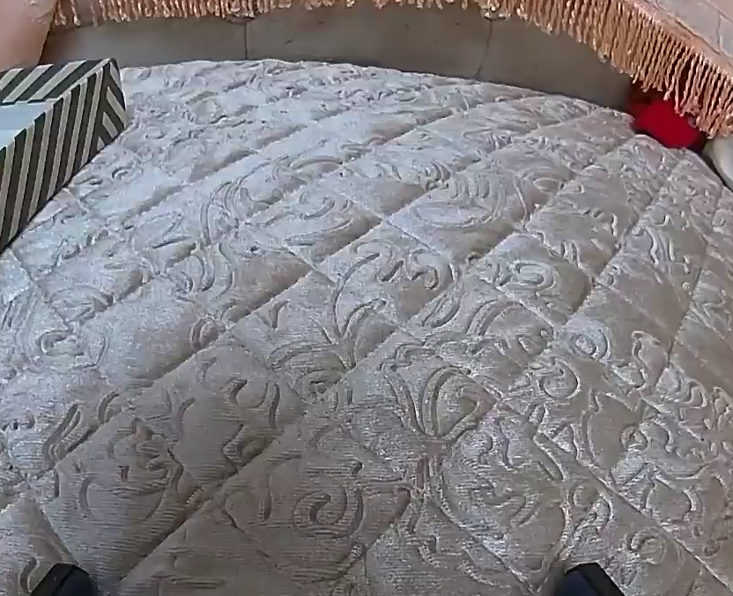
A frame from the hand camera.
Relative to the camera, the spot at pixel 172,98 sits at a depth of 26.1 centimetres.
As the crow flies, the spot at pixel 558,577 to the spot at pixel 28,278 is 17.7 centimetres.
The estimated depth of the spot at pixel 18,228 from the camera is 17.1 centimetres.
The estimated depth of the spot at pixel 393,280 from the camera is 16.1 centimetres.
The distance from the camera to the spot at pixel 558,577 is 9.9 centimetres.
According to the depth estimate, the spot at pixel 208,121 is 23.8 centimetres from the camera.
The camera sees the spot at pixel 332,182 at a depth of 19.9 centimetres.
